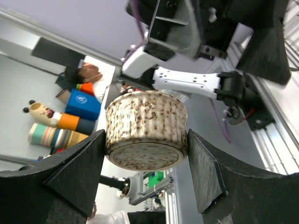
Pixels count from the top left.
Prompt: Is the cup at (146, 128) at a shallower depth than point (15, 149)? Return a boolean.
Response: True

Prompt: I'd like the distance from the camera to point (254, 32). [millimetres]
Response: Maybe 208 mm.

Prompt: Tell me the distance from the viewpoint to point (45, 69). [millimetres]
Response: Looks like 2885 mm.

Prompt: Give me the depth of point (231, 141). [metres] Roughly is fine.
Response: Roughly 0.60 m.

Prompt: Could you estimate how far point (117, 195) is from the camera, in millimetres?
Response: Around 1023 mm.

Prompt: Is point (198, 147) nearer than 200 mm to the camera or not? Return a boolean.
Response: True

